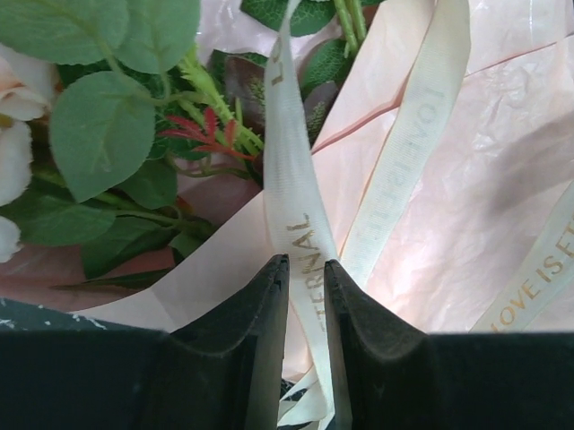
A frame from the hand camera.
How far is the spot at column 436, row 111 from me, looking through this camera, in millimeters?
179 millimeters.

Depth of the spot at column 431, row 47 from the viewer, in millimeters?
175 millimeters.

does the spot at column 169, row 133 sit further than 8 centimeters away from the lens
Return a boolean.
True

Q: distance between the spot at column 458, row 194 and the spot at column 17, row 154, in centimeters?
19.0 centimeters.

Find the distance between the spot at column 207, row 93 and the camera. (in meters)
0.145 meters.

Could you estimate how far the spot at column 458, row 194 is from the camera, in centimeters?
20.2 centimeters.

